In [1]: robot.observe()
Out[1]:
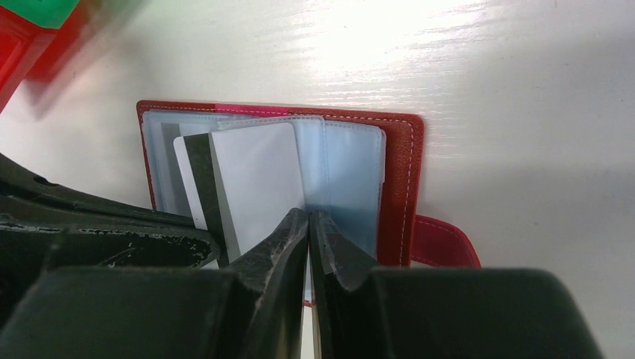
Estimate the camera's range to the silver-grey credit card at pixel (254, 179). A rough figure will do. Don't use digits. fifteen centimetres
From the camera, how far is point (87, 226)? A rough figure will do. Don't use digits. thirteen centimetres
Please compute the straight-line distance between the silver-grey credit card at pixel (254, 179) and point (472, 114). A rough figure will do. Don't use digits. ten centimetres
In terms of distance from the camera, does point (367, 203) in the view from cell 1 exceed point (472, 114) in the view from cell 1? yes
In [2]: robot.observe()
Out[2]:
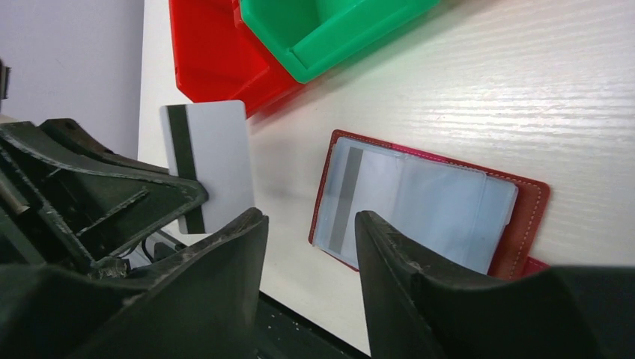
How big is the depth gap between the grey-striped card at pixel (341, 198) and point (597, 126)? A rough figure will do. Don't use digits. eleven centimetres
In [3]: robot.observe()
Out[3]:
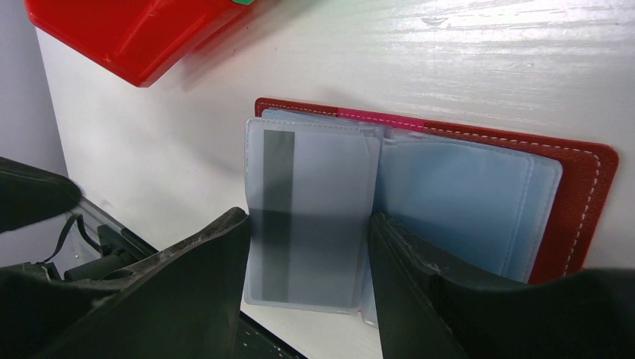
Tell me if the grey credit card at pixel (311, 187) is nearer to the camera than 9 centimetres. no
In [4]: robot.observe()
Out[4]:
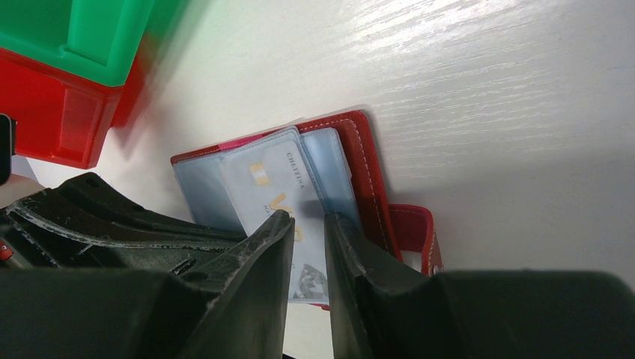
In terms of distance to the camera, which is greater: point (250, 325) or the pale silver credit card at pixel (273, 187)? the pale silver credit card at pixel (273, 187)
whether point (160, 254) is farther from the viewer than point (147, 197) no
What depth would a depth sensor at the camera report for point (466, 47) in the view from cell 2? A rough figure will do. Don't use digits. twenty centimetres
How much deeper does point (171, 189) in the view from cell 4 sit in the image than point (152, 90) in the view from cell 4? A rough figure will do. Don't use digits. four centimetres
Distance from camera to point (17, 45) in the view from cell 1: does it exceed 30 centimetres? no
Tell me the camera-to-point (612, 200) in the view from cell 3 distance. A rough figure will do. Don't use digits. ten centimetres
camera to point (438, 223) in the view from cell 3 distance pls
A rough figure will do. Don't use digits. thirteen centimetres
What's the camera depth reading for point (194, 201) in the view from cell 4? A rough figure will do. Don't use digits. twenty-two centimetres
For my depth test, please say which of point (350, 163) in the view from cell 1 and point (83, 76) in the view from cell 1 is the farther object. point (83, 76) in the view from cell 1
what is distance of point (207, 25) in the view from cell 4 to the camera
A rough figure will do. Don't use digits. sixteen centimetres
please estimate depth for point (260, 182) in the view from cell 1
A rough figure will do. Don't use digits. fifteen centimetres
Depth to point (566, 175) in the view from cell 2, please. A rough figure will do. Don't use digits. seventeen centimetres
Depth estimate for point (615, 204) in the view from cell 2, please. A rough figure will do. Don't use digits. fifteen centimetres
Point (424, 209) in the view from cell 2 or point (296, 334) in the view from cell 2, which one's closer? point (424, 209) in the view from cell 2
